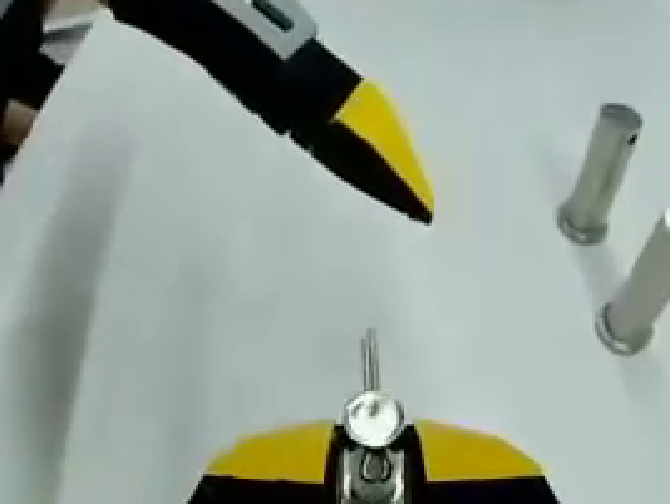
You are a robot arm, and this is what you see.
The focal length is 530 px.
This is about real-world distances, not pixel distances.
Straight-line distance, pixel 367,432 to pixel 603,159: 15.2 centimetres.
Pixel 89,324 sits 20.9 centimetres from the camera.
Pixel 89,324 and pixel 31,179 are 11.8 centimetres apart.
